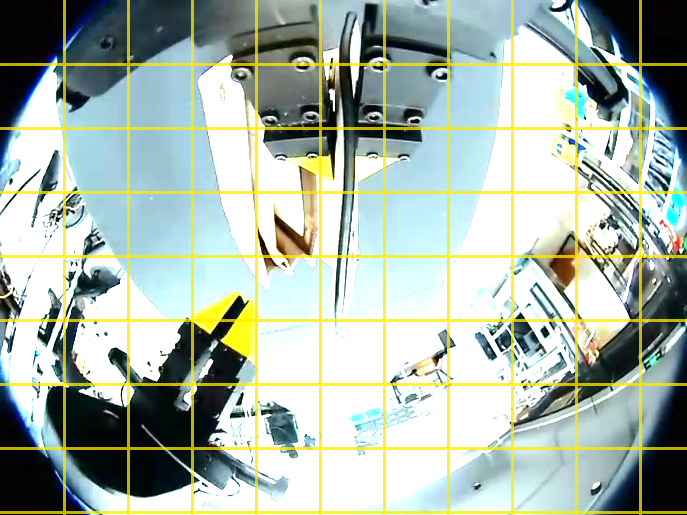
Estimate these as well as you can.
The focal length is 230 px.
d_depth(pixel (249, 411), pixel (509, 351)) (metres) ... 0.64
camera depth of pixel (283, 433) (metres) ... 3.39
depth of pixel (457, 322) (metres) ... 3.25
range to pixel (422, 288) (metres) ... 0.58
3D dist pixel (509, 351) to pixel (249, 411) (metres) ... 5.11
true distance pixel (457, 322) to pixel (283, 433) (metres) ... 3.87
